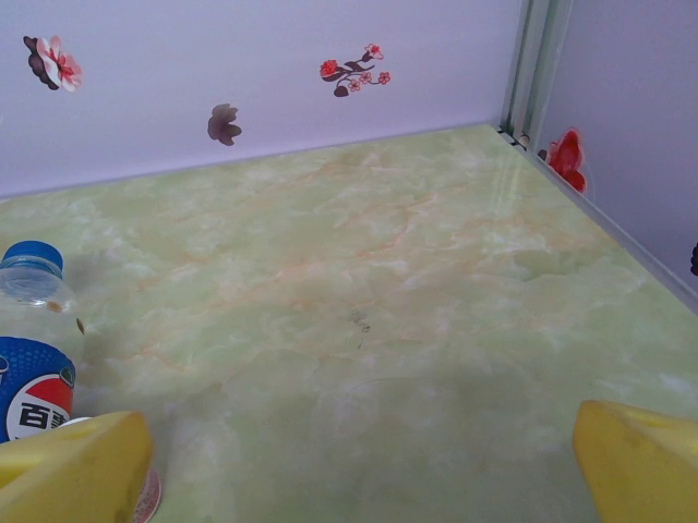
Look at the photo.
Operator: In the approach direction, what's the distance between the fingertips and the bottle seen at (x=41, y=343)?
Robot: 3.5 inches or so.
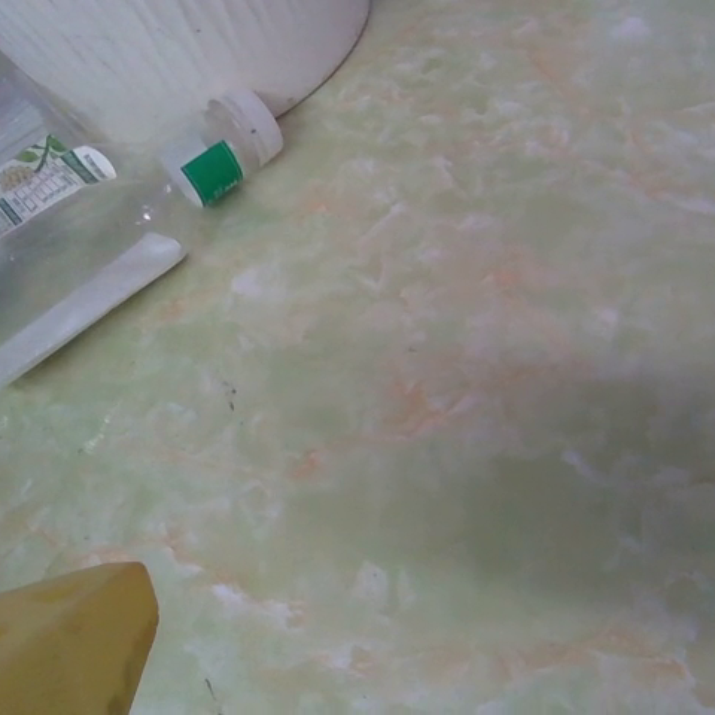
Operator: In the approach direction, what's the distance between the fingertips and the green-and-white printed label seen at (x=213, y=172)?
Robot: 9.4 inches or so.
